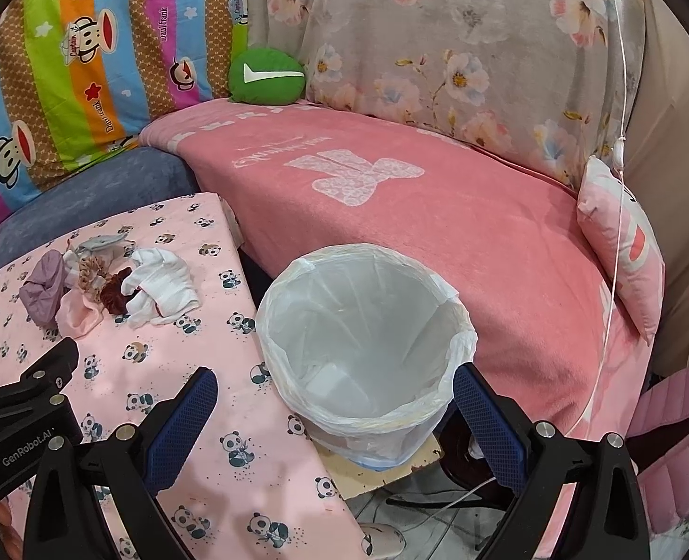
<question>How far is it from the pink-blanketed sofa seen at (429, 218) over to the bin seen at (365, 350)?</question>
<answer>255 mm</answer>
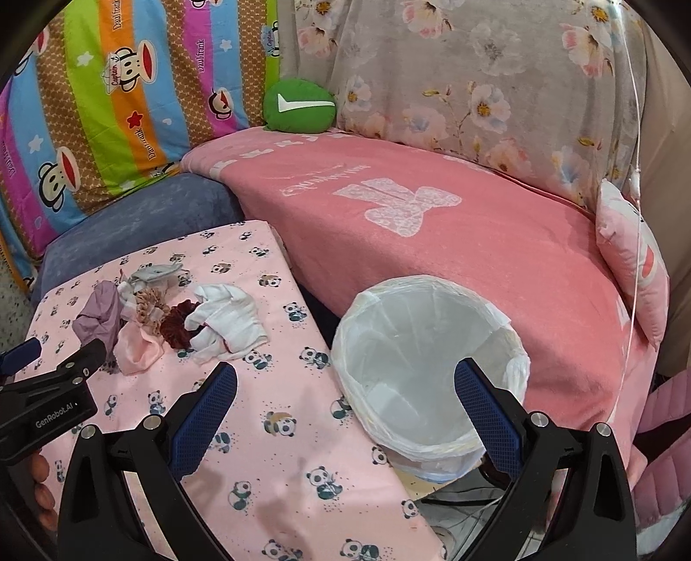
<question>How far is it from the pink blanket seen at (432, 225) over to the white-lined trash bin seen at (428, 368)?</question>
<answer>269 mm</answer>
